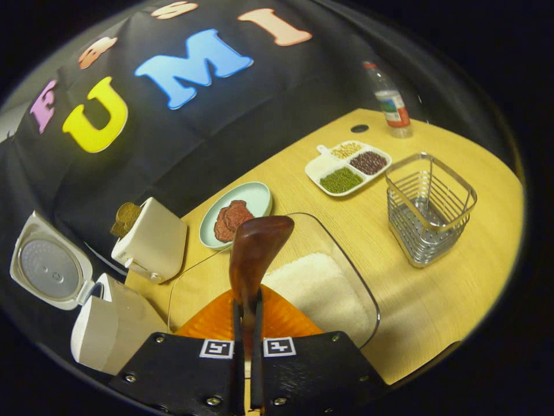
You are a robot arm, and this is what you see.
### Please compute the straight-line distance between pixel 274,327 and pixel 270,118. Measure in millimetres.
599

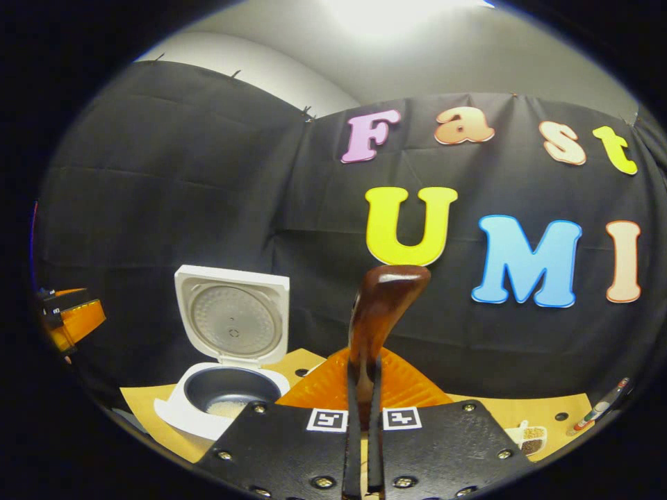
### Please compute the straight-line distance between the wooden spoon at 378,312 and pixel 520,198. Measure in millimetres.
727

